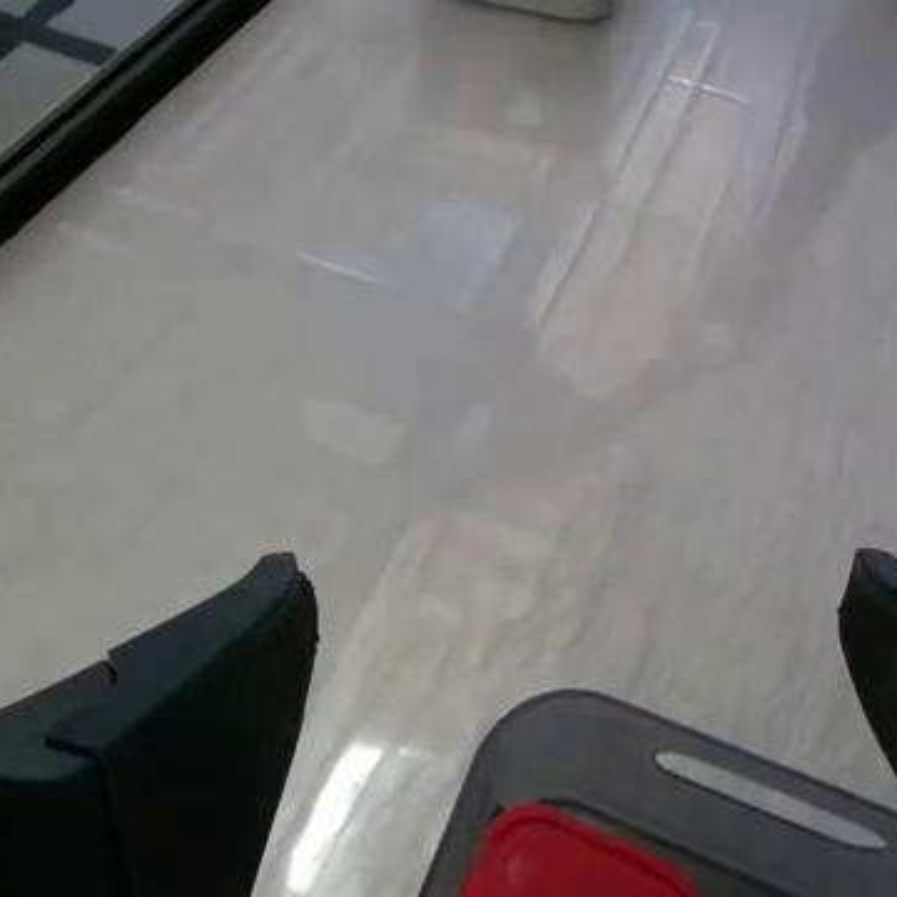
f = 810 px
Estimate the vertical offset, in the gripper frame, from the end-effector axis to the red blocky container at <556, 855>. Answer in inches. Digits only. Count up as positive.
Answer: -3.6
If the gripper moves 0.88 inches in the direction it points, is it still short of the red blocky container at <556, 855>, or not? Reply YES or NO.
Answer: YES.
